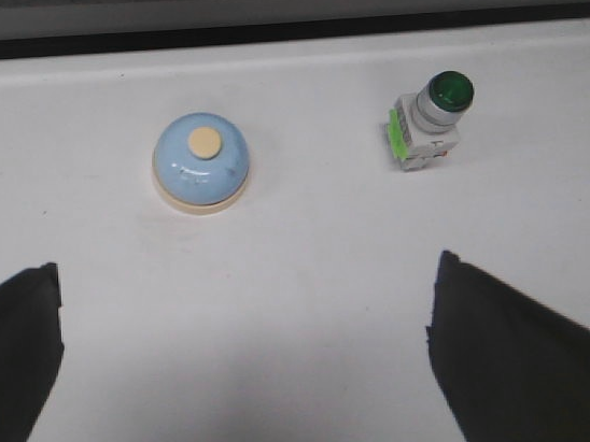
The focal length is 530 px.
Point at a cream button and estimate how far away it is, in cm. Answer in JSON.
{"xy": [204, 139], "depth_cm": 31.2}
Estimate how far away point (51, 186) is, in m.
0.33
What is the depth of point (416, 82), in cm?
39.4
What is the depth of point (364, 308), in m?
0.33
